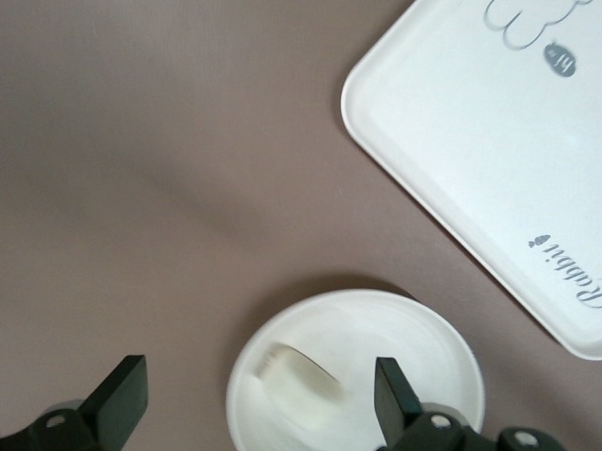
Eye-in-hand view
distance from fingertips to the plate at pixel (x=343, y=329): 159mm.
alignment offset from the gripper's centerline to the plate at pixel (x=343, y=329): Right by 57mm, then down by 28mm.
